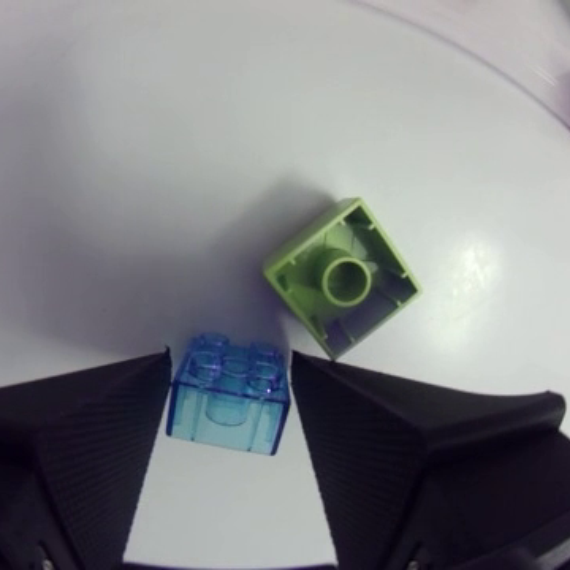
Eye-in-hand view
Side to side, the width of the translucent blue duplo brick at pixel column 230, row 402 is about 0.036m.
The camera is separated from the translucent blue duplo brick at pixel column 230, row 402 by 0.105m.
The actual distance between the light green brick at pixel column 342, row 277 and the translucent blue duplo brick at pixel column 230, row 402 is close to 0.051m.
